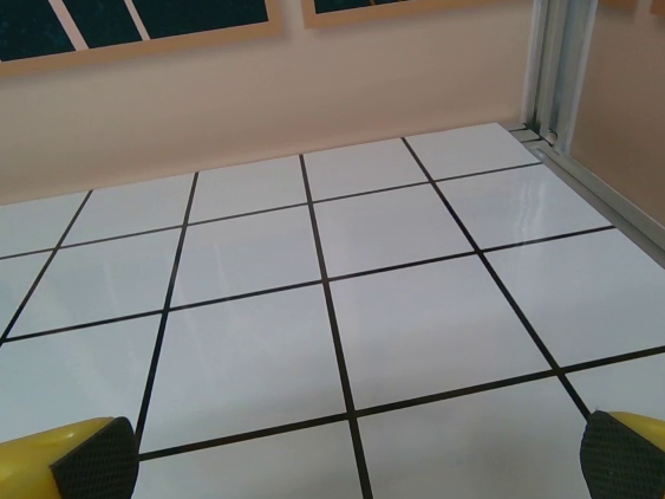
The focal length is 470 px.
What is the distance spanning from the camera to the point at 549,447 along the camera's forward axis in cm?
18.7

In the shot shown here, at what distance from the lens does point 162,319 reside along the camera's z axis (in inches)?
11.18

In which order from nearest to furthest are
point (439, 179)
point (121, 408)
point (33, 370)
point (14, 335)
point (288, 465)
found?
1. point (288, 465)
2. point (121, 408)
3. point (33, 370)
4. point (14, 335)
5. point (439, 179)

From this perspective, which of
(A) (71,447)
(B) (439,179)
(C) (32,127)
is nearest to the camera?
(A) (71,447)

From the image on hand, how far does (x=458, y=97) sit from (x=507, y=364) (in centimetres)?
33.7

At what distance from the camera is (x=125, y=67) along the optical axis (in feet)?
1.405

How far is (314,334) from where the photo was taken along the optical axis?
10.18 inches

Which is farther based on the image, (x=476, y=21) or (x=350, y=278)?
(x=476, y=21)

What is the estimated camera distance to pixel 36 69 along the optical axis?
1.378 ft

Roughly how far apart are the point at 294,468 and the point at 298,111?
14.03 inches

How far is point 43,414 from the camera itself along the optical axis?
0.236m

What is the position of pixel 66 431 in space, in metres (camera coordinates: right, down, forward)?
(-0.048, 0.033, 0.084)

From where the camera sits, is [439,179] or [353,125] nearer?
[439,179]

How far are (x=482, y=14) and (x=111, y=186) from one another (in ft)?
1.295

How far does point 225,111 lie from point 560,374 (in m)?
0.376

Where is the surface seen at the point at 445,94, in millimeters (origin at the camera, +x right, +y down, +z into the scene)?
(116, -159, 478)

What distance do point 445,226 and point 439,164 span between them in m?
0.096

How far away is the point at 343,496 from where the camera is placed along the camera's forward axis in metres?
0.182

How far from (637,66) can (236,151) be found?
0.363 m

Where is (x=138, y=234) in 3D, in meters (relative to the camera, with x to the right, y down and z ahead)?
(-0.151, -0.011, 0.370)

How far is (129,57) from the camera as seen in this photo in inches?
16.71

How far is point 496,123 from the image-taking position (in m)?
0.459

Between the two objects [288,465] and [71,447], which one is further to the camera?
[288,465]
